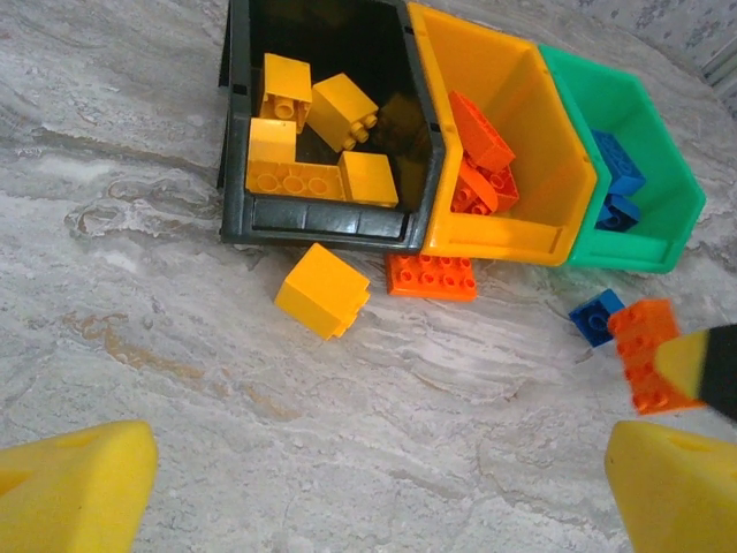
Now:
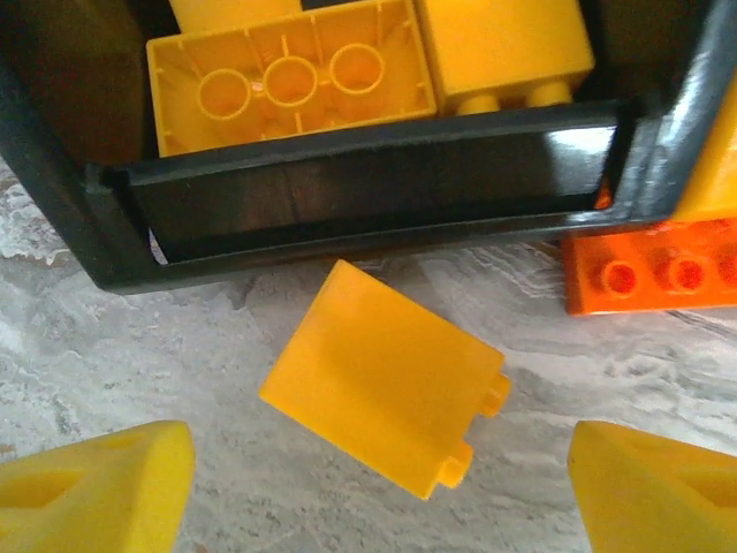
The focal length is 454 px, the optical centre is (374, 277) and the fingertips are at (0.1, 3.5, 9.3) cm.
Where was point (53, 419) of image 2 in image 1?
[150, 306]
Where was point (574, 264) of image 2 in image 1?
[390, 271]
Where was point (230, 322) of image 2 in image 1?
[246, 276]
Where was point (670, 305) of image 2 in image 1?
[422, 290]
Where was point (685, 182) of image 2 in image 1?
[424, 237]
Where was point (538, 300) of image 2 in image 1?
[377, 287]
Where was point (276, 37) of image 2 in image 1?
[287, 168]
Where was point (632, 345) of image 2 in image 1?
[411, 308]
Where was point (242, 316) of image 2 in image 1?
[252, 274]
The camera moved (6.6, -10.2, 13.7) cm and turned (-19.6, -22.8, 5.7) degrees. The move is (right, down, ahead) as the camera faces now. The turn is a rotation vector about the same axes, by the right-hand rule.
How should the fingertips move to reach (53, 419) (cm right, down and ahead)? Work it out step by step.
Match in image 1: (150, 306)
Lens distortion: small
With the camera's turn undone = (150, 306) rotated by (19.6, 22.8, -5.7) degrees = (340, 163)
Parallax in x = 340 − 53 = 287 px
Pixels from centre = 340 − 374 = -34 px
Depth = (focal length × move right − pixels from centre × move ahead) ÷ parallax = (454 × 6.6 − (-34) × 13.7) ÷ 287 = (2996.4 − (-465.8)) ÷ 287 = 3462.2 ÷ 287 = 12.1 cm
Right of the camera ≈ -8.7 cm
Down from the camera ≈ 3.9 cm
From the fingertips = (right, down, depth) − fingertips = (-8.7, 3.9, 12.1) − (0.1, 3.5, 9.3) = (-8.8, 0.4, 2.8) cm
Is that point where the fingertips would close? no
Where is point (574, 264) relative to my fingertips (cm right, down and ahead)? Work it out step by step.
Match in image 1: (390, 271)
Lens distortion: small
With the camera's turn undone = (390, 271) rotated by (19.6, 22.8, -5.7) degrees = (584, 85)
Parallax in y = 85 − 264 = -179 px
Pixels from centre = 85 − 277 = -192 px
Depth = (focal length × move down − pixels from centre × move ahead) ÷ parallax = (454 × (-10.2) − (-192) × 13.7) ÷ (-179) = (-4630.8 − (-2630.4)) ÷ (-179) = -2000.4 ÷ (-179) = 11.2 cm
Right of the camera = (x − centre x) × depth ÷ focal length = (574 − 374) × 11.2 ÷ 454 = 4.9 cm
Down from the camera = (y − centre y) × depth ÷ focal length = (264 − 277) × 11.2 ÷ 454 = -0.3 cm
From the fingertips = (right, down, depth) − fingertips = (4.9, -0.3, 11.2) − (0.1, 3.5, 9.3) = (4.8, -3.8, 1.9) cm
Is that point where the fingertips would close? no
